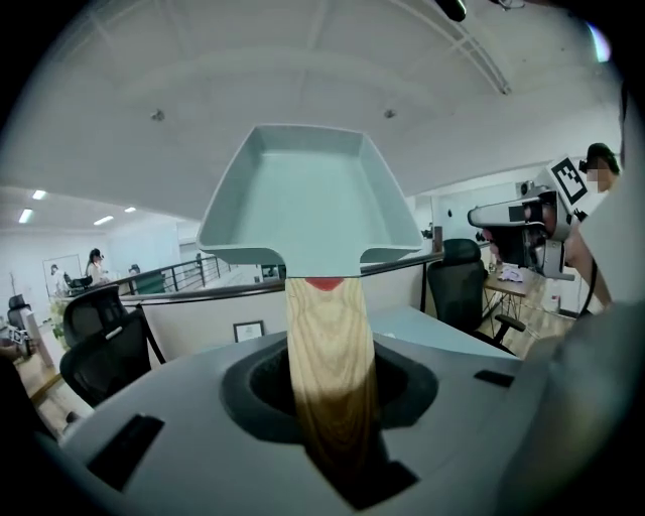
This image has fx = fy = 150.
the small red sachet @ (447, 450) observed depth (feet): No small red sachet visible.
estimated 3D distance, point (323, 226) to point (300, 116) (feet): 10.5
